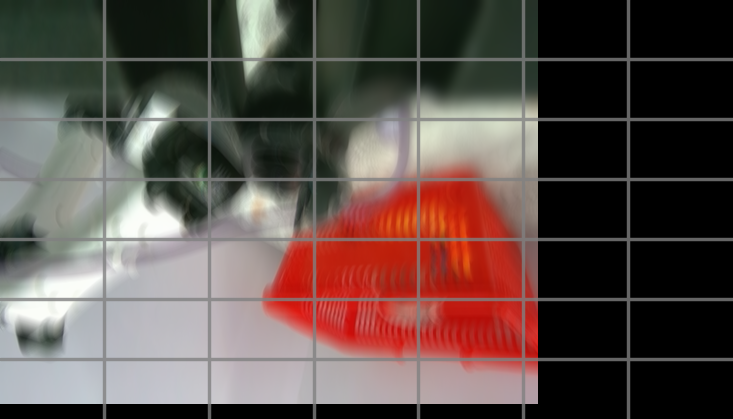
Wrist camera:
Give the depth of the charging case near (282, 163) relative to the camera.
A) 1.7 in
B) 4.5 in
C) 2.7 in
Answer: B
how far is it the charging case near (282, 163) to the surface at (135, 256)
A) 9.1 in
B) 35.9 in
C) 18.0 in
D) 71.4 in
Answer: A
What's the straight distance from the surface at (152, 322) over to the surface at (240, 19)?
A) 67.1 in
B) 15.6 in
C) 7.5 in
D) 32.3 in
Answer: D
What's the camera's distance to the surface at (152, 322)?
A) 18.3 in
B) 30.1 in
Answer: B
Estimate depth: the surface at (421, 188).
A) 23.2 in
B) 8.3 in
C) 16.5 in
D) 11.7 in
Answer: A
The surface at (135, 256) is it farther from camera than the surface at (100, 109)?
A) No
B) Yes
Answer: A
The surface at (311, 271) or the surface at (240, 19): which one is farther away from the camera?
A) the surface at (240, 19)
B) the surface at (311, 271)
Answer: B
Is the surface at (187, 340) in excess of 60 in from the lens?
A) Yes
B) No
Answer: B
